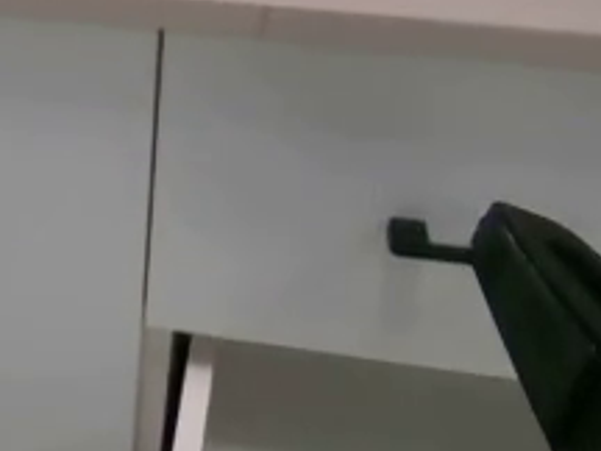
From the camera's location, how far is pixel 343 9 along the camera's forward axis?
0.45 m

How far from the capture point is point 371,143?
20.16 inches

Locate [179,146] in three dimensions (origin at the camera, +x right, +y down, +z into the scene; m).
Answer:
(-0.068, -0.044, 0.511)

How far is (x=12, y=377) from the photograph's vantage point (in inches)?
24.40

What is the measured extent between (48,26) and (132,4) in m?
0.05

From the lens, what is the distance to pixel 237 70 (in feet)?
1.59

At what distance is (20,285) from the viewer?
0.57 meters

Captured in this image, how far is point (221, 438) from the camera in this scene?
0.74m

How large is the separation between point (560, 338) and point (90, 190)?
0.44 metres

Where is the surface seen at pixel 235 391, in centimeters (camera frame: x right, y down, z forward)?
(-5.6, 13.9, 77.6)

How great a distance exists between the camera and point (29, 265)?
22.10 inches

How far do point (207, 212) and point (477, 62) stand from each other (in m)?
0.16

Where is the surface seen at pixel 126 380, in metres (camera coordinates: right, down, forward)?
(-0.119, 0.106, 0.620)

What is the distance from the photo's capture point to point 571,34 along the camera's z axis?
1.515 feet

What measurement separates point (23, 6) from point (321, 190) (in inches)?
7.49

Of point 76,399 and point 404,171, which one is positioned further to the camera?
point 76,399

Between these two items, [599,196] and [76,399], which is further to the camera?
[76,399]

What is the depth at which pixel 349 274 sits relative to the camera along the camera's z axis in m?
0.56

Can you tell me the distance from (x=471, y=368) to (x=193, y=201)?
0.684 ft

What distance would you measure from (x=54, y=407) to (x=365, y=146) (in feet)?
0.97
